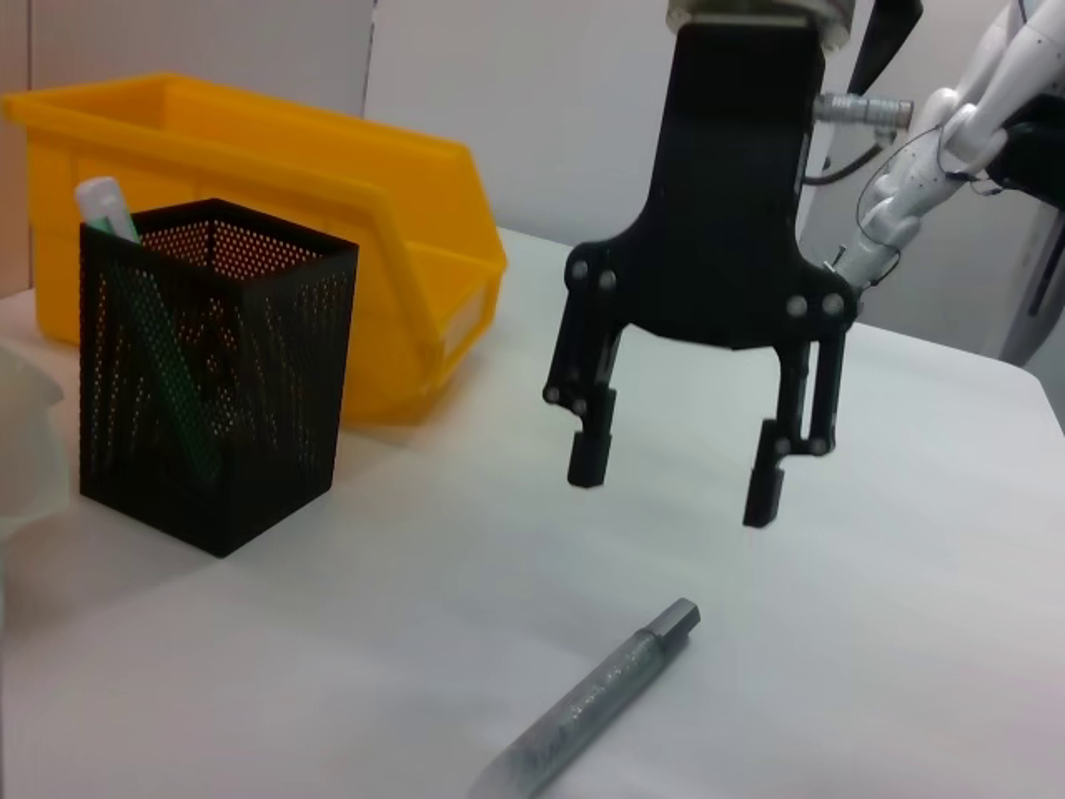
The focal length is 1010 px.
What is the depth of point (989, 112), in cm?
184.1
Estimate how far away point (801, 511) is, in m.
0.507
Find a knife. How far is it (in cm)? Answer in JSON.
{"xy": [591, 708], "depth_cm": 33.3}
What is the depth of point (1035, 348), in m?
2.031
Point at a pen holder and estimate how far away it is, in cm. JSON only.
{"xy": [218, 375], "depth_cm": 35.6}
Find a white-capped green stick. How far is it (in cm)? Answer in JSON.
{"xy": [108, 207], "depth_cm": 35.9}
